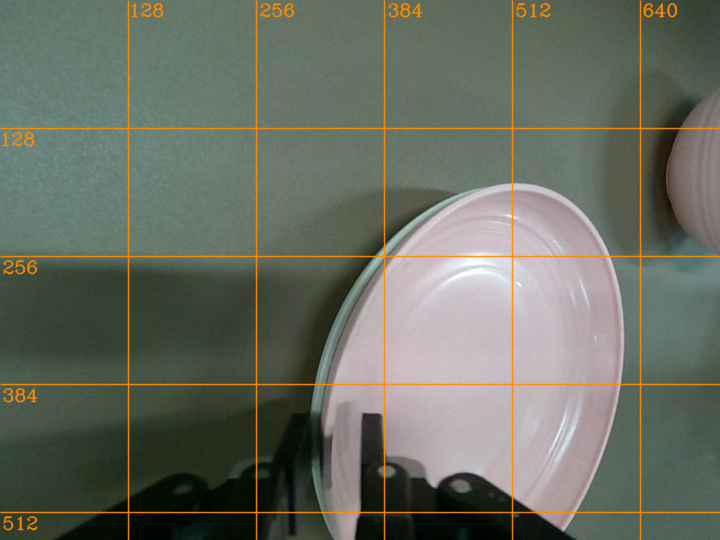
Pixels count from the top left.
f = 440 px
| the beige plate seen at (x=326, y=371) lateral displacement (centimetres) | 0.4 left |
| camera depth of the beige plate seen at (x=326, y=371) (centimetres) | 16.7 |
